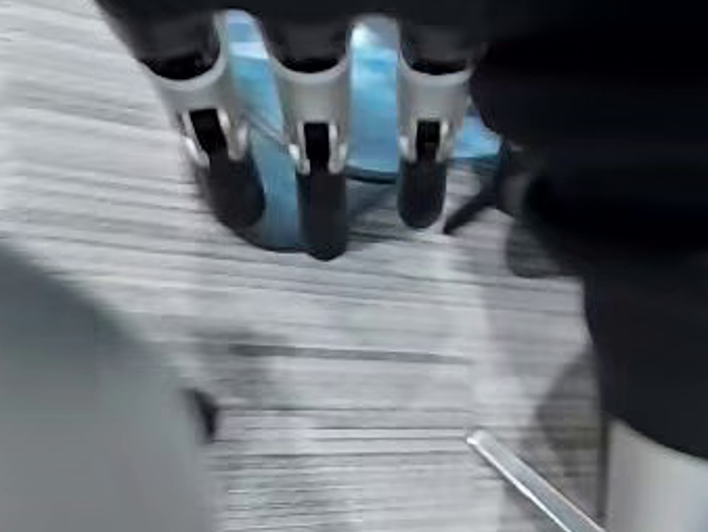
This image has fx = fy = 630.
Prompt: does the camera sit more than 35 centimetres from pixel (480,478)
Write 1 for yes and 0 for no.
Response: 1

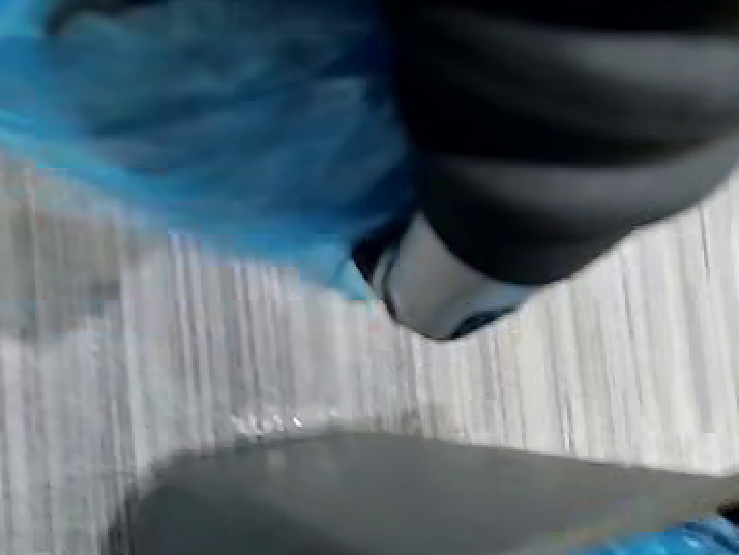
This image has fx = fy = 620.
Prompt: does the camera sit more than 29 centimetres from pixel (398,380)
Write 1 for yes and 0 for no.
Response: 1

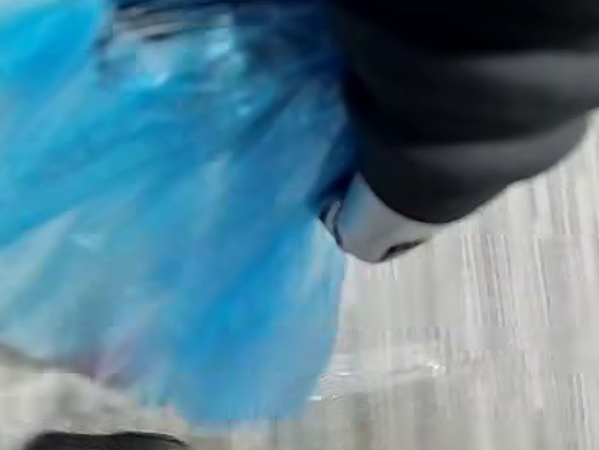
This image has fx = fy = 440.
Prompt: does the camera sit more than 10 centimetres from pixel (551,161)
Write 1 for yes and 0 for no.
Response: 0

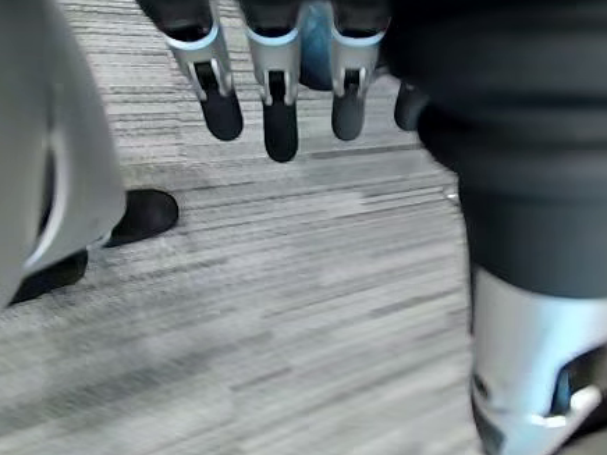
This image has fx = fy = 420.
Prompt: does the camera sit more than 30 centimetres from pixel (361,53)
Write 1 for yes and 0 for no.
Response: 0

